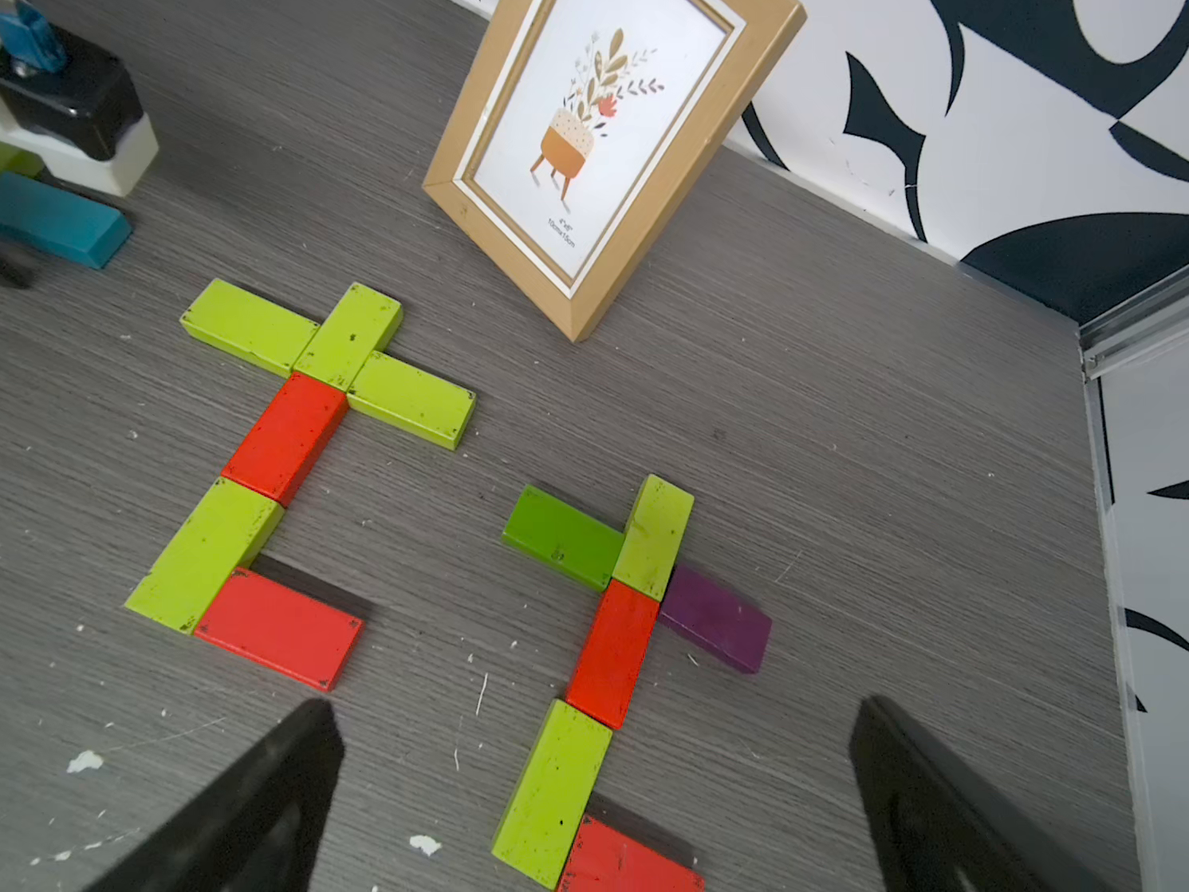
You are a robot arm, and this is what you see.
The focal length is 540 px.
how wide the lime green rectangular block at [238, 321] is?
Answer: 3.2 cm.
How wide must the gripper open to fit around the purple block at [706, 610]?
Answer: 3.1 cm.
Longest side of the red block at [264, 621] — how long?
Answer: 6.1 cm.
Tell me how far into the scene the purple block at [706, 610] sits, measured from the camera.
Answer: 27.9 cm.
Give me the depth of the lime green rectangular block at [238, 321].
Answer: 28.4 cm.
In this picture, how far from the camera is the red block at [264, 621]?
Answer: 23.1 cm.
